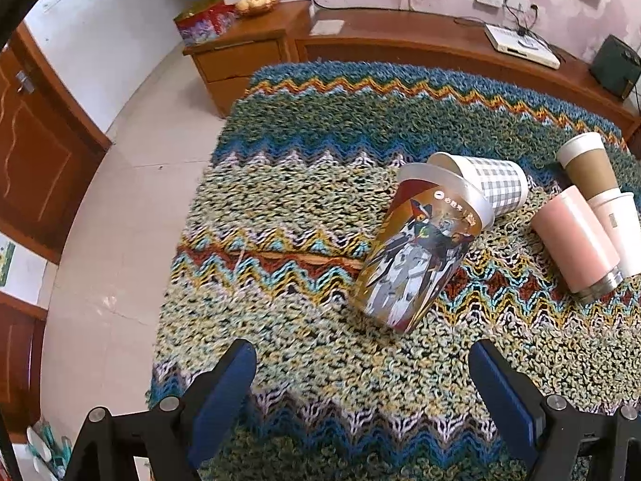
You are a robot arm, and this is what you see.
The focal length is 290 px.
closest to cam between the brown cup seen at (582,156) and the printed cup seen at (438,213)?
the printed cup
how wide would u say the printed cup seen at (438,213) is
64mm
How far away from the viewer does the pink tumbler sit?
210mm
